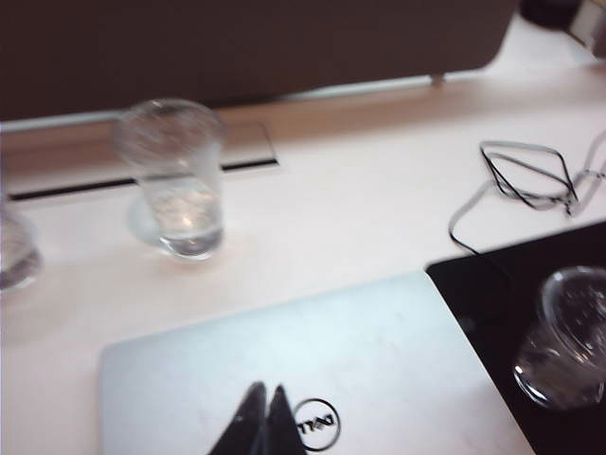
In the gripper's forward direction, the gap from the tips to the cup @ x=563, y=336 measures 18 cm.
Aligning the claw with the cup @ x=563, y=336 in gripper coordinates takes 19 cm to the right and 14 cm down.
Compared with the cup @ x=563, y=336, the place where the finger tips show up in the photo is lower.
